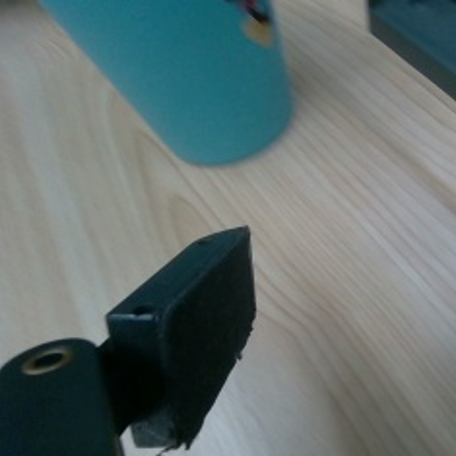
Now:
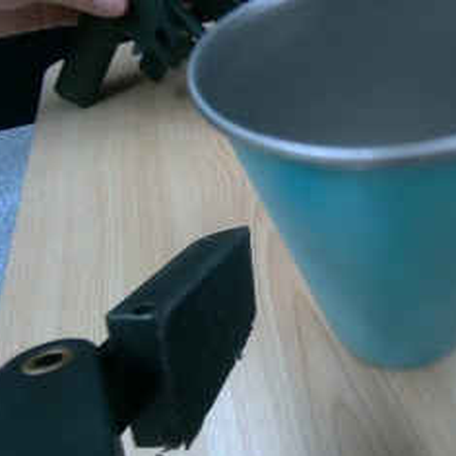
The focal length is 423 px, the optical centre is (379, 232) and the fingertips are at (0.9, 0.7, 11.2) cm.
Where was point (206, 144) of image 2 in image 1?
[41, 32]
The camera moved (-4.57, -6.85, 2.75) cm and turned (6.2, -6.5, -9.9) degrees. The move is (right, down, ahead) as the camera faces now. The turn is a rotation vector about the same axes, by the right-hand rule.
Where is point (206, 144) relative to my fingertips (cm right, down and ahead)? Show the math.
Same point in image 1: (41, 32)
Lens distortion: small
Corrected for the turn = (41, 32) rotated by (-6.2, 6.5, 9.9) degrees = (156, 53)
Shift in y = 53 - 144 = -91 px
Pixels from centre = 53 - 232 = -179 px
Depth = (focal length * move down - pixels from centre * move ahead) / shift = (423 * (-6.85) - (-179) * 2.75) / (-91) = (-2897.55 - (-492.25)) / (-91) = -2405.3 / (-91) = 26.4 cm
Right of the camera = (x - centre x) * depth / focal length = (206 - 379) * 26.4 / 423 = -10.8 cm
Down from the camera = (y - centre y) * depth / focal length = (144 - 232) * 26.4 / 423 = -5.5 cm
From the fingertips = (right, down, depth) - fingertips = (-10.8, -5.5, 26.4) - (0.9, 0.7, 11.2) = (-11.7, -6.2, 15.2) cm
Between the fingers? no
